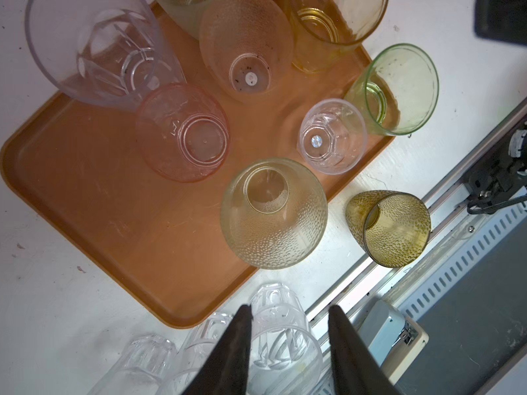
the tray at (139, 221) left-right offset from the fingertips - Left 17.0cm
approach-axis distance from the fingertips to the tray - 15.7cm
